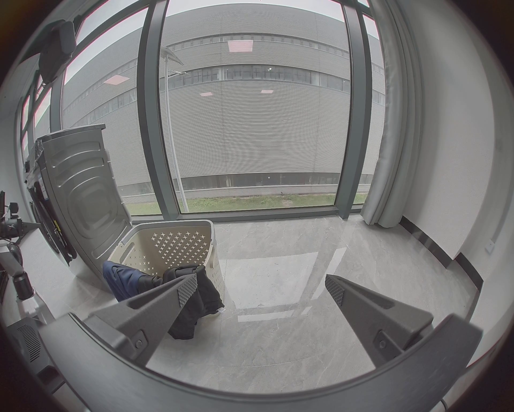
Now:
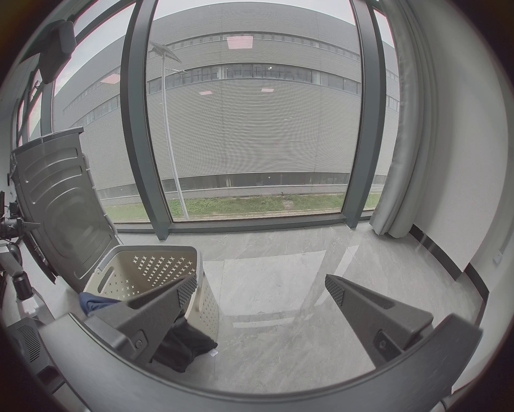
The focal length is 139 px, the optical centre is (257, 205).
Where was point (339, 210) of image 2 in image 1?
[332, 203]
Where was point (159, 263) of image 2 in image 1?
[175, 239]
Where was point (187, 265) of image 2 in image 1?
[200, 240]
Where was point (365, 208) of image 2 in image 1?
[355, 201]
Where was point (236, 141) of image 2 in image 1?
[239, 141]
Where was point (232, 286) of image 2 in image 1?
[235, 264]
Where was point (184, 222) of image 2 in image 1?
[192, 213]
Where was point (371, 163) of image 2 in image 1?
[359, 159]
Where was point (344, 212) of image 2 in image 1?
[336, 204]
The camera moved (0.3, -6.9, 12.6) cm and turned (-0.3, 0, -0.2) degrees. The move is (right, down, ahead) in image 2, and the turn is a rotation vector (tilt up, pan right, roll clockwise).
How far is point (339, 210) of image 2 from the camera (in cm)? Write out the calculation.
Match in image 1: (332, 203)
Lens distortion: too large to triangulate
Depth: about 111.9 cm
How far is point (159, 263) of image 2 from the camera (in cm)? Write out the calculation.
Match in image 1: (175, 239)
Lens distortion: too large to triangulate
Depth: about 42.4 cm
